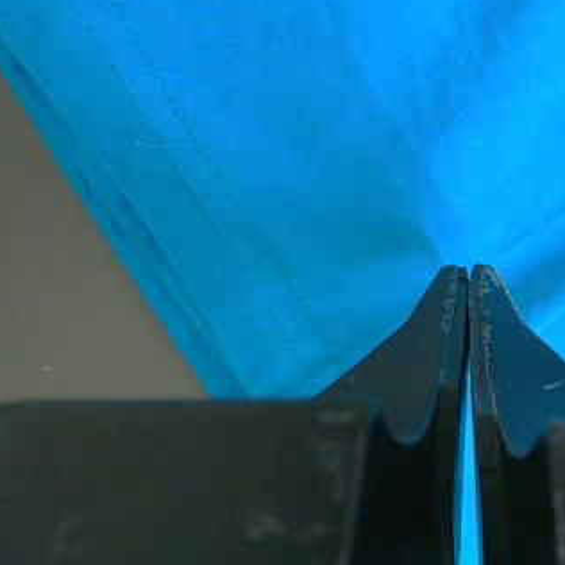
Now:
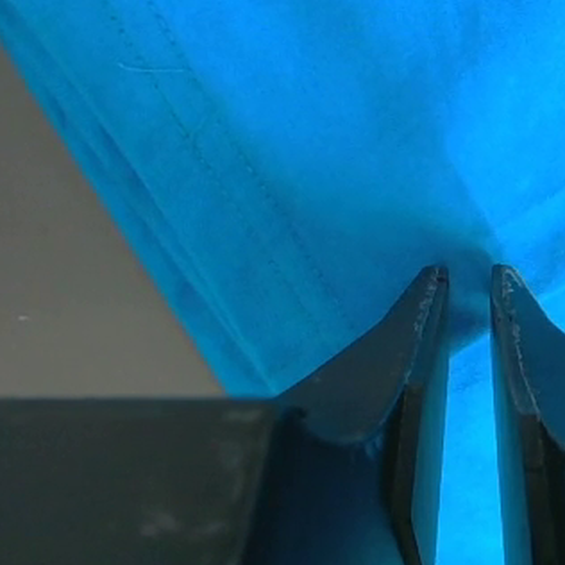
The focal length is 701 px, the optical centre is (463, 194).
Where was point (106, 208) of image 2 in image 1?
[125, 267]
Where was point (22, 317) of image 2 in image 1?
[49, 368]
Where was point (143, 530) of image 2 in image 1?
on the gripper
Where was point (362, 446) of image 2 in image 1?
on the gripper
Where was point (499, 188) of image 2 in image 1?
[474, 237]
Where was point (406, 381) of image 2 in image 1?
on the gripper
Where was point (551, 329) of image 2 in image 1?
on the gripper
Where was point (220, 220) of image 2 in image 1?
[226, 274]
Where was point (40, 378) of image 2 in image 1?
hidden
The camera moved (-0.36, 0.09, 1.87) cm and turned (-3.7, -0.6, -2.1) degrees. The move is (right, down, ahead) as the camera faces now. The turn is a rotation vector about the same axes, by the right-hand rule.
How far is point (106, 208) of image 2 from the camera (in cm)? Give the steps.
Match in image 1: (125, 267)
Lens distortion: small
With the camera's turn undone = (125, 267) rotated by (3.7, 0.6, 2.1) degrees = (134, 209)
Shift in x = 134 − 106 = 28 px
Pixels from centre = 134 − 463 = -329 px
Depth = (focal length × move right − pixels from centre × move ahead) / shift = (701 × (-0.36) − (-329) × 1.87) / 28 = (-252.36 − (-615.23)) / 28 = 362.87 / 28 = 13.0 cm
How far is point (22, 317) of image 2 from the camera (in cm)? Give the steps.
Match in image 1: (49, 368)
Lens distortion: too large to triangulate
Estimated depth ≈ 14.0 cm
